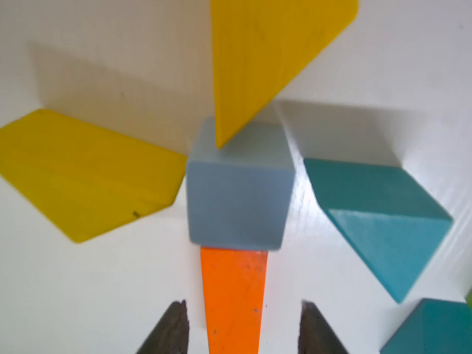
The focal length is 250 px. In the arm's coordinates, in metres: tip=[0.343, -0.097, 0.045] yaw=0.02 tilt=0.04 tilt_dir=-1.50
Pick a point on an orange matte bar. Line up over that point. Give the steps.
Orange matte bar: at (233, 300)
Spot straight below the gripper: (243, 271)
Error right in the image ≈ -0.004 m
Error up in the image ≈ -0.020 m
Image right, in the arm's axes = (cos(yaw), sin(yaw)) = (cos(0.02), sin(0.02)) = (1.000, 0.020)
Image up, in the arm's axes = (-sin(yaw), cos(yaw)) = (-0.020, 1.000)
Move = error right · image right + error up · image up = -0.004 · (1.000, 0.020) + (-0.020) · (-0.020, 1.000) = (-0.004, -0.020) m
Target = tip + move = (0.343, -0.097) + (-0.004, -0.020) = (0.339, -0.117) m
Distance to move = √((-0.004)² + (-0.020)²) = 0.02040 m
Lined up already (within 0.02 m)? 0.02040 ≥ 0.02, so no
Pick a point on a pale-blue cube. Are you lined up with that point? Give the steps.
Pale-blue cube: at (237, 198)
Spot straight below the gripper: (243, 271)
Error right in the image ≈ -0.001 m
Error up in the image ≈ 0.049 m
Image right, in the arm's axes = (cos(yaw), sin(yaw)) = (cos(0.02), sin(0.02)) = (1.000, 0.020)
Image up, in the arm's axes = (-sin(yaw), cos(yaw)) = (-0.020, 1.000)
Move = error right · image right + error up · image up = -0.001 · (1.000, 0.020) + 0.049 · (-0.020, 1.000) = (-0.002, 0.049) m
Target = tip + move = (0.343, -0.097) + (-0.002, 0.049) = (0.341, -0.048) m
Distance to move = √((-0.002)² + 0.049²) = 0.049 m
Lined up (within 0.02 m)? 0.049 ≥ 0.02, so no
